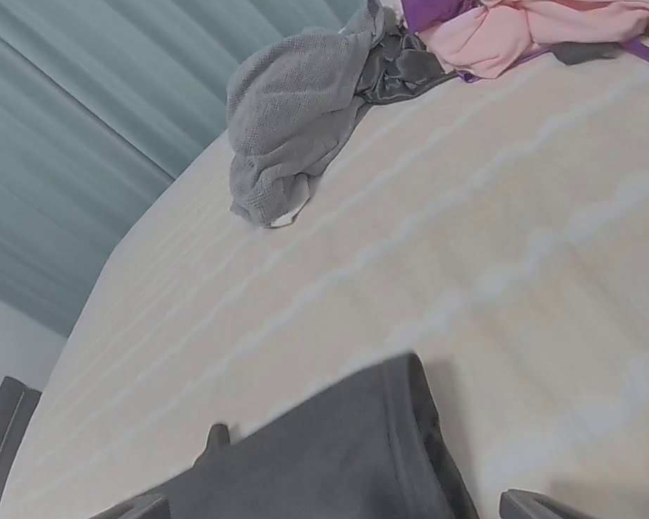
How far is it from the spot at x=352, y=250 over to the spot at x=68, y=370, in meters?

0.845 m

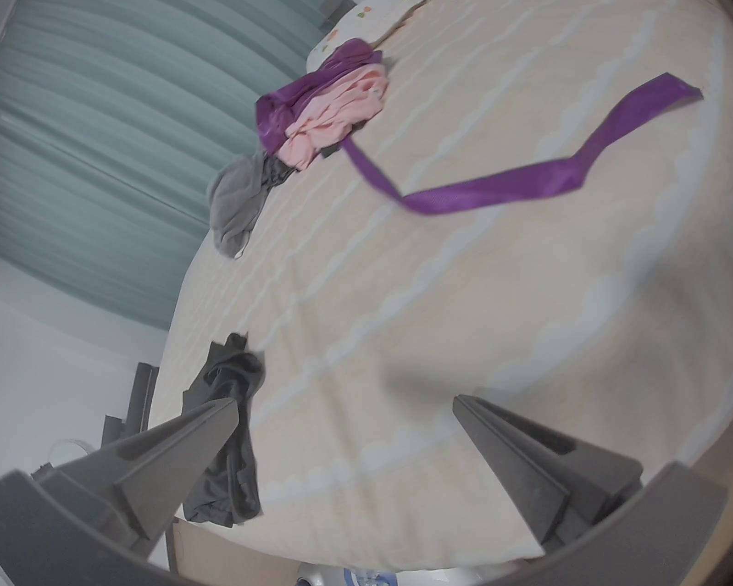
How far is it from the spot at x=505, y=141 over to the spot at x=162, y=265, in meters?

2.372 m

